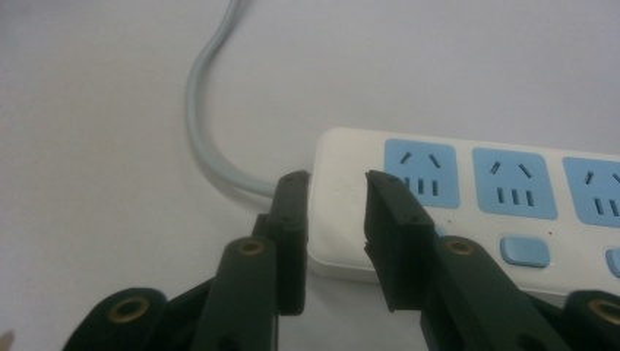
**Is it false that the socket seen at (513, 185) is bigger than the blue switch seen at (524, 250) in real life?**
no

**Where would you grab the power strip, its right or left side, to pull it out toward the nearest side edge of the image?**
right

**If someone subtracted the length of the socket from the length of the blue switch and got a positive number, did they make an error?**
yes

**Rotate this image 180 degrees: would the socket then appear lower than the blue switch?**
yes

**Pulling the socket to centre it in the picture: is the trailing edge its right or left side?**
right

**With the gripper at the image centre, which of its sides is more likely to bump the power strip, left or right?**
right

